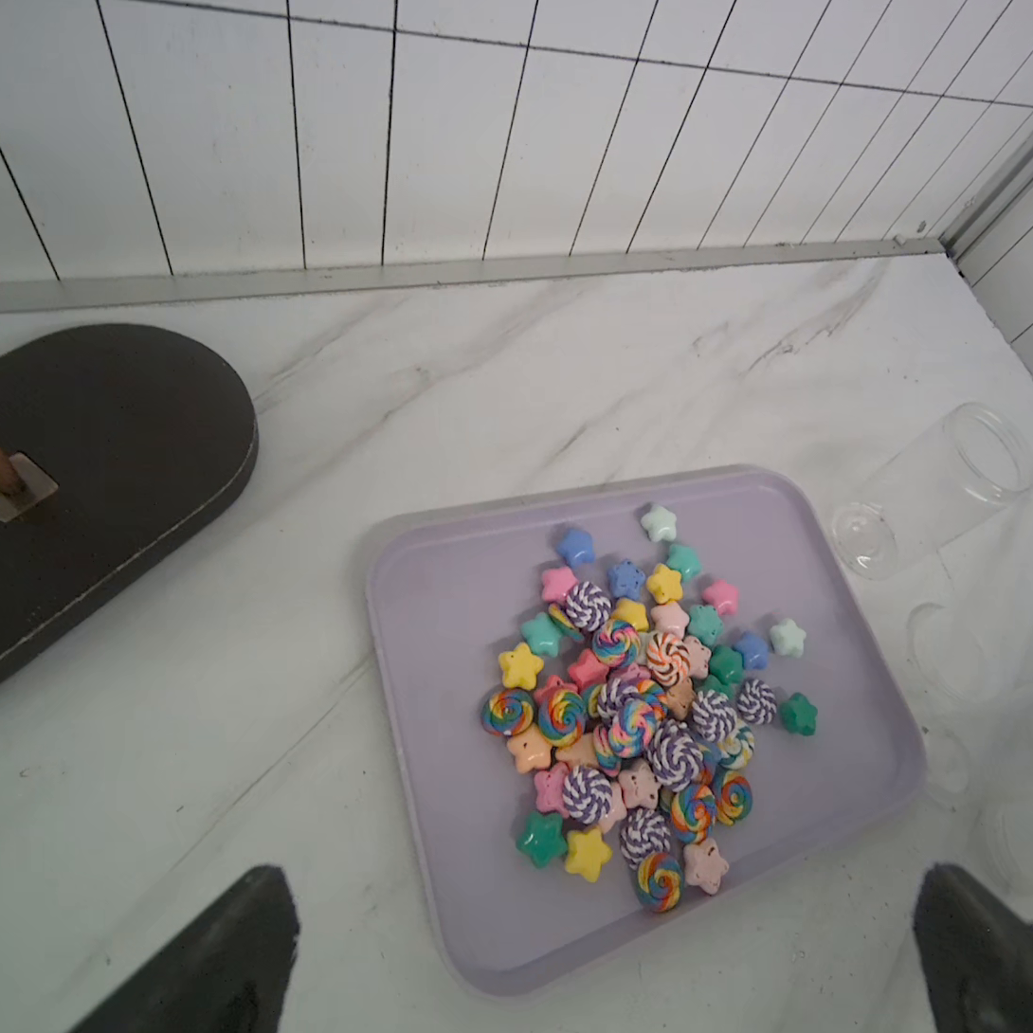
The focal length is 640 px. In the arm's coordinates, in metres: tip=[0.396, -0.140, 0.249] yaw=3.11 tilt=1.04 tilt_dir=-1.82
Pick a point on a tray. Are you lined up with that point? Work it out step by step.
Tray: at (439, 593)
Spot straight below the gripper: (416, 922)
Gap right in the picture ≈ -0.007 m, ignoring height (the point only appears right of the landing spot because of the viewpoint)
Gap up in the picture ≈ 0.143 m
Picture right, in the arm's axes = (cos(yaw), sin(yaw)) = (cos(3.11), sin(3.11)) = (-1.000, 0.032)
Picture up, in the arm's axes = (-sin(yaw), cos(yaw)) = (-0.032, -1.000)
Move = gap right * picture right + gap up * picture up = -0.007 * (-1.000, 0.032) + 0.143 * (-0.032, -1.000) = (0.002, -0.143) m
New position = tip + move = (0.396, -0.140) + (0.002, -0.143) = (0.398, -0.283) m
Length of the move = sqrt(0.002^2 + (-0.143)^2) = 0.143 m
Lined up (within 0.02 m)? 0.143 >= 0.02, so no
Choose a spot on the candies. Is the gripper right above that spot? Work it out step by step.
Candies: at (645, 709)
Spot straight below the gripper: (416, 922)
Gap right in the picture ≈ 0.099 m
Gap up in the picture ≈ 0.087 m
Picture right, in the arm's axes = (cos(yaw), sin(yaw)) = (cos(3.11), sin(3.11)) = (-1.000, 0.032)
Picture up, in the arm's axes = (-sin(yaw), cos(yaw)) = (-0.032, -1.000)
Move = gap right * picture right + gap up * picture up = 0.099 * (-1.000, 0.032) + 0.087 * (-0.032, -1.000) = (-0.102, -0.084) m
New position = tip + move = (0.396, -0.140) + (-0.102, -0.084) = (0.294, -0.224) m
Length of the move = sqrt((-0.102)^2 + (-0.084)^2) = 0.132 m
Lined up (within 0.02 m)? 0.132 >= 0.02, so no
